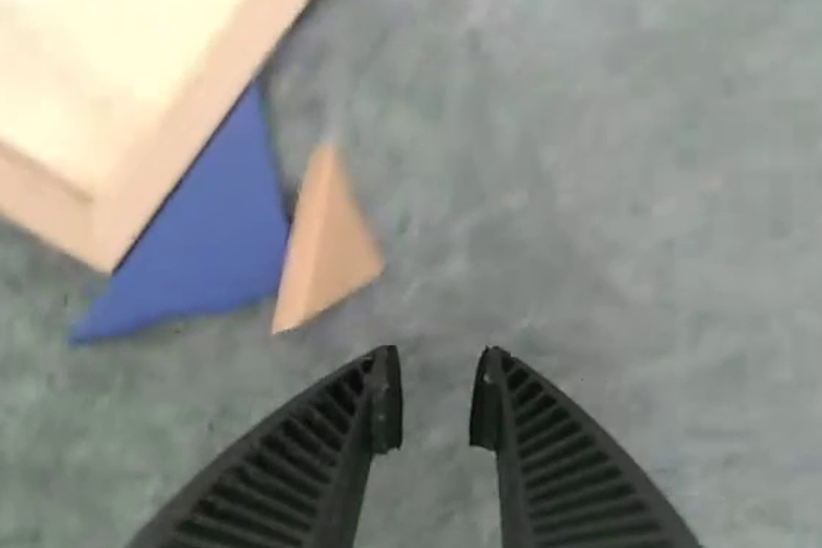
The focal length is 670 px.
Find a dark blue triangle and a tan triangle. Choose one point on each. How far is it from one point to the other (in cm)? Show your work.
Dark blue triangle: at (207, 241), depth ≈ 15.4 cm
Tan triangle: at (325, 241), depth ≈ 16.1 cm
Offset in the image plane ≈ 2.6 cm
Depth offset = 16.1 - 15.4 = 0.7 cm
Straight-line distance = sqrt(offset in the image plane^2 + depth offset^2) = sqrt(2.6^2 + 0.7^2) = 2.7 cm
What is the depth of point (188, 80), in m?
0.16
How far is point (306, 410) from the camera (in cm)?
11.0
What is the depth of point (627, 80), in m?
0.22
